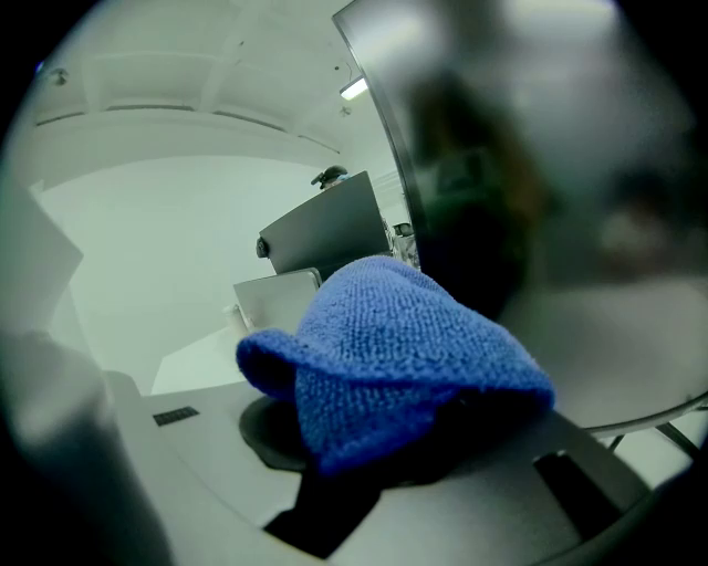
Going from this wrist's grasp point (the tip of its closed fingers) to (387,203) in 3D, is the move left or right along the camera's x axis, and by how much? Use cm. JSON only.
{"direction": "right", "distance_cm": 58.5}

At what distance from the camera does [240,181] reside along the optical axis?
1546 mm

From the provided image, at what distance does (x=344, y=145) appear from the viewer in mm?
3016

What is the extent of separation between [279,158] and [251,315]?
2.42 m

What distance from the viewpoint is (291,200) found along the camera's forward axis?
6.751 ft

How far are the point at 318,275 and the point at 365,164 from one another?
350.6 centimetres

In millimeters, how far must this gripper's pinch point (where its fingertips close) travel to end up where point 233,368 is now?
659

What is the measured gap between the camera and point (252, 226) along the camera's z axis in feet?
5.39

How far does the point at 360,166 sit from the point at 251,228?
256.2cm

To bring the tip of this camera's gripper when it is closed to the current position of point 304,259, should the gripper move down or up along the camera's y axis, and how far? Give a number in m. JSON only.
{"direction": "up", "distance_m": 0.139}

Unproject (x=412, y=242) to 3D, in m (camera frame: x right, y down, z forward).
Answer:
(0.741, -0.540, 2.246)

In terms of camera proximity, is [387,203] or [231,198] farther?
[387,203]

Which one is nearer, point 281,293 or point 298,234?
point 281,293

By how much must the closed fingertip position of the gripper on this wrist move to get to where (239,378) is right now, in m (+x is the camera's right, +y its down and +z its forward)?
(-0.389, 0.270, 0.333)

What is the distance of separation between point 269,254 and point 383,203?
2.98 m

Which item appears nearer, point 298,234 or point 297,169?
point 298,234

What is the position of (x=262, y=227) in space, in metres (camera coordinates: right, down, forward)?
(-1.111, -0.626, 1.732)

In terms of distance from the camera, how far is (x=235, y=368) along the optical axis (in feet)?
1.63

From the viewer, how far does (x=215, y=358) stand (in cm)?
58.9

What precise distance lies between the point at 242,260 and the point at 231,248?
6.65 inches

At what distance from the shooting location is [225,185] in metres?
1.41

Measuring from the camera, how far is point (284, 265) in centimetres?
73.1

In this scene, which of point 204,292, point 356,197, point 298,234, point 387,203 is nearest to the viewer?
point 356,197

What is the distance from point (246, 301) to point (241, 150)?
7.178 ft

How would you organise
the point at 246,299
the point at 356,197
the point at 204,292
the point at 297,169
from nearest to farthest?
the point at 356,197, the point at 246,299, the point at 204,292, the point at 297,169

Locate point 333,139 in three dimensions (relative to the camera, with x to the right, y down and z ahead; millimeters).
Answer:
(-524, -2921, 2833)

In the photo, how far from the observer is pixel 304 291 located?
0.37 metres
